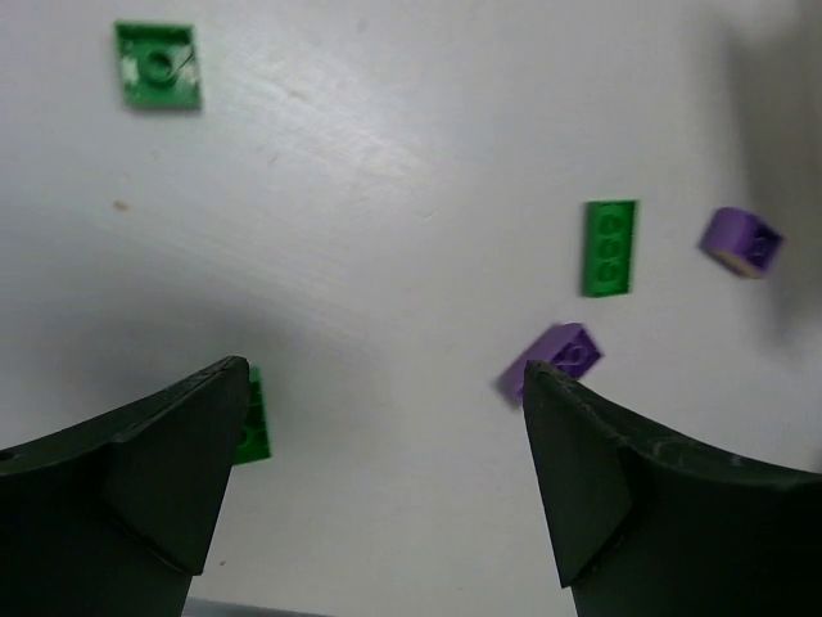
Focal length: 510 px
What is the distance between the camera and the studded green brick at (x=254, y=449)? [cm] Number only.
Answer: 27.5
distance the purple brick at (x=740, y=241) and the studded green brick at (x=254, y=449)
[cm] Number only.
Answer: 35.5
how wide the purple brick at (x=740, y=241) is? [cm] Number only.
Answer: 3.9
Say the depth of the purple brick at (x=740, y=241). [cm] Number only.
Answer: 35.6
